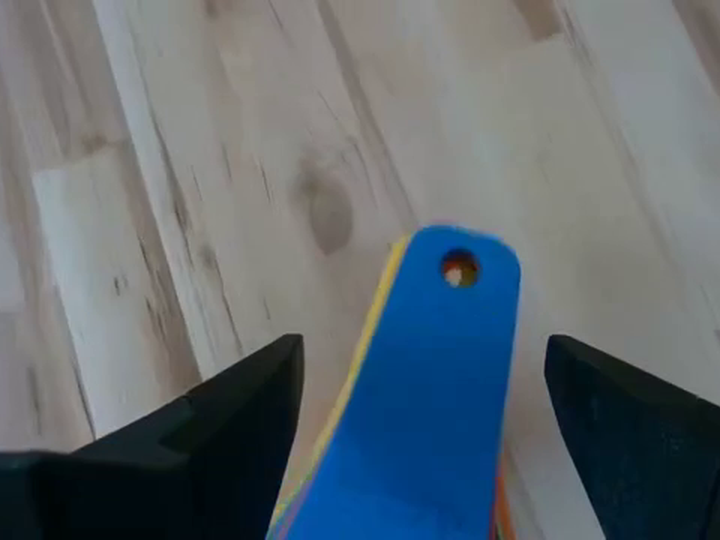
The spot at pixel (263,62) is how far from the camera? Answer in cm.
20.1 cm
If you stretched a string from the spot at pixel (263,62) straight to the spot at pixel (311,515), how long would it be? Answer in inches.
6.7 in
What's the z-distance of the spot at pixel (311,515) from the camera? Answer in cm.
10.3 cm
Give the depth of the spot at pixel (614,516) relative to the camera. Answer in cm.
7.9 cm
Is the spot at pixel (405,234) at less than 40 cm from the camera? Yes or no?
yes
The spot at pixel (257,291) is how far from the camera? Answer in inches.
7.4 in
